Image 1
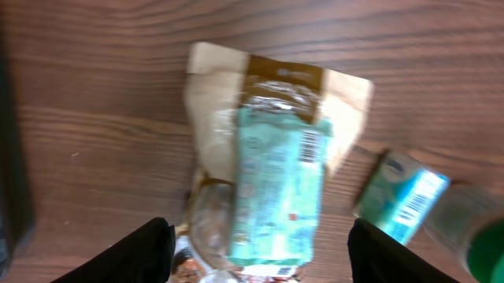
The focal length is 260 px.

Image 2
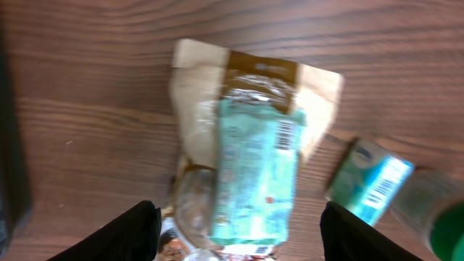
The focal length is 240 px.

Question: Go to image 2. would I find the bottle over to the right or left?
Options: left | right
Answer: right

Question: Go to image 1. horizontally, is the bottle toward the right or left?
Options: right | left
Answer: right

